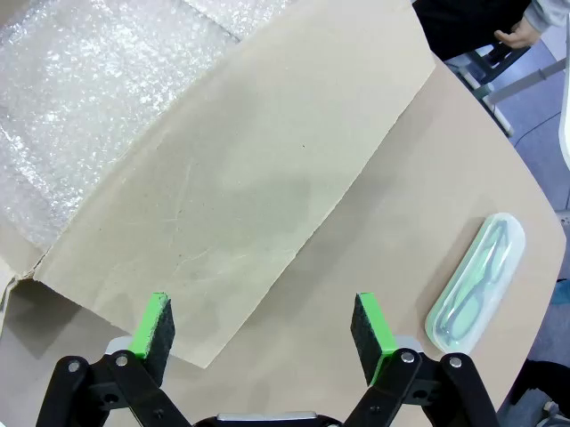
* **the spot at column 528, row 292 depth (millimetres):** 320
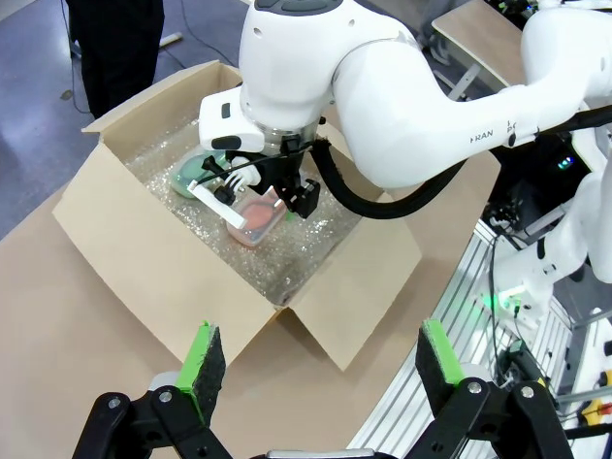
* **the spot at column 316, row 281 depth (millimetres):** 424
